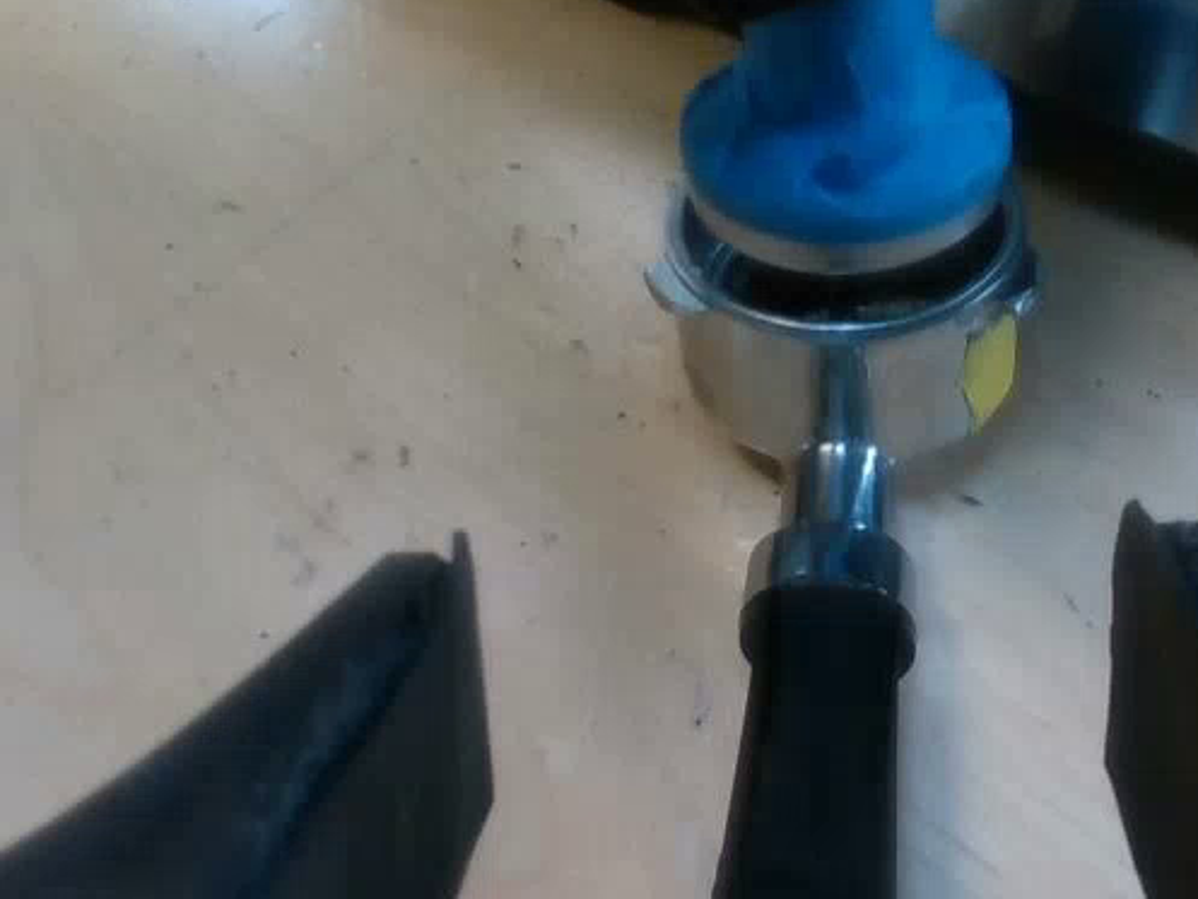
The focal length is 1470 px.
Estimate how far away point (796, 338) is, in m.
0.218
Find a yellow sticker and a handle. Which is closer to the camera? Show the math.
Yellow sticker: pixel (989, 369), depth ≈ 23.4 cm
Handle: pixel (827, 647), depth ≈ 20.1 cm
Compare the depths: 20.1 < 23.4
Closer: handle
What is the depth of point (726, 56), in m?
0.328
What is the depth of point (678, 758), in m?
0.216
